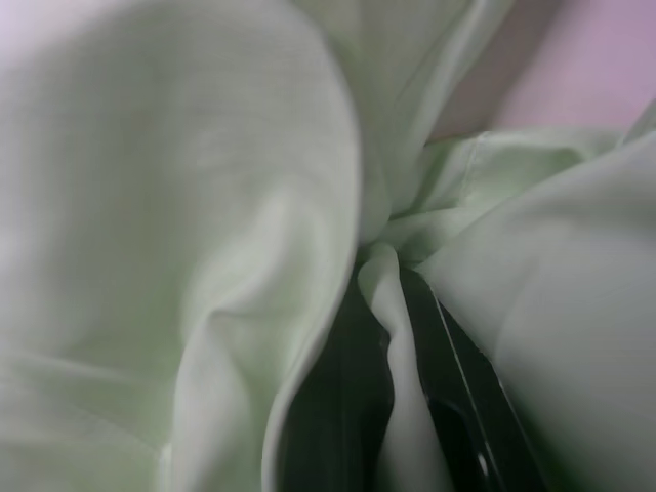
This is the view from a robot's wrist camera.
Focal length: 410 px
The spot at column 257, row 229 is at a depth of 6.8cm.
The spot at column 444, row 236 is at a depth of 8.8cm.
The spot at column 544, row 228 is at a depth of 7.4cm.
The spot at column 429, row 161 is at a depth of 9.0cm.
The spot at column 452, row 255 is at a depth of 8.3cm.
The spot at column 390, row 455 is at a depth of 5.3cm.
